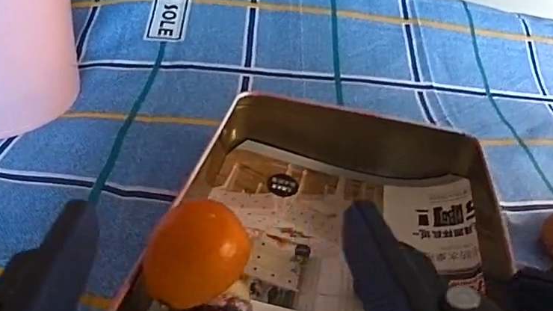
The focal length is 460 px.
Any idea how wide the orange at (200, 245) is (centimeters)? roughly 3.3 centimeters
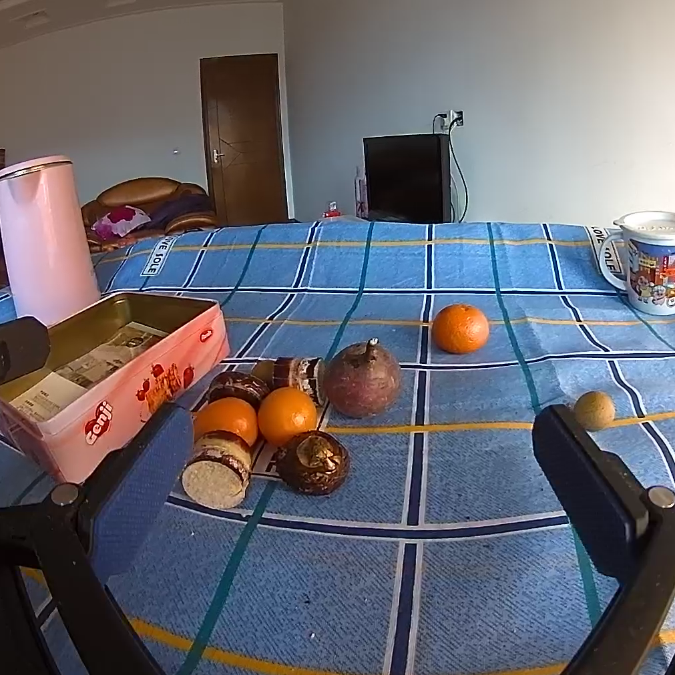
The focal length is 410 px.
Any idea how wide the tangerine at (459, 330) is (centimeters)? roughly 4.7 centimeters
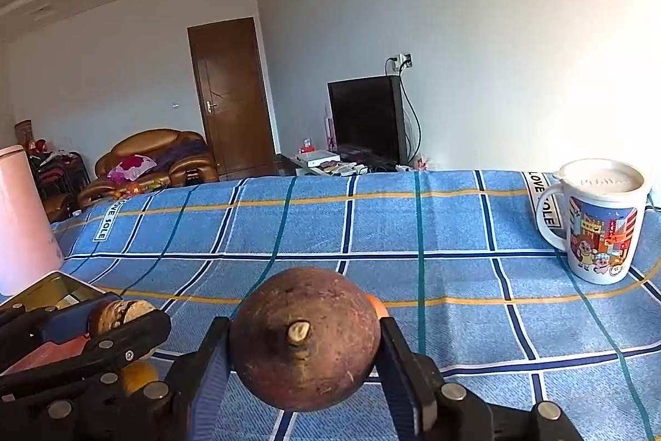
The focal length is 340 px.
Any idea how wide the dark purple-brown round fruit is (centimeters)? roughly 4.6 centimeters
